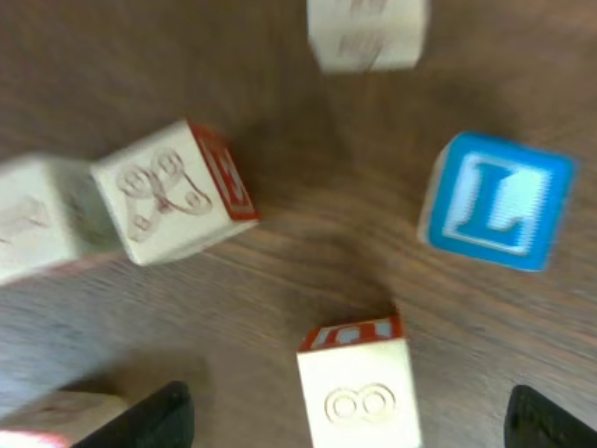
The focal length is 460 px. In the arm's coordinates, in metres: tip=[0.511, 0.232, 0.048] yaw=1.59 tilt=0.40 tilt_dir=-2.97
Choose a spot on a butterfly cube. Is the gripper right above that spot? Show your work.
Butterfly cube: at (355, 373)
Where the gripper would land: (353, 368)
Gap right in the picture ≈ 0.001 m
Gap up in the picture ≈ -0.001 m
Picture right, in the arm's axes = (cos(yaw), sin(yaw)) = (cos(1.59), sin(1.59)) = (-0.019, 1.000)
Picture up, in the arm's axes = (-sin(yaw), cos(yaw)) = (-1.000, -0.019)
Move = gap right × picture right + gap up × picture up = 0.001 × (-0.019, 1.000) + (-0.001) × (-1.000, -0.019) = (0.001, 0.001) m
New position = tip + move = (0.511, 0.232) + (0.001, 0.001) = (0.512, 0.233) m
Length of the move = √(0.001² + 0.001²) = 0.001 m
Lined up (within 0.02 m)? 0.001 < 0.02, so yes
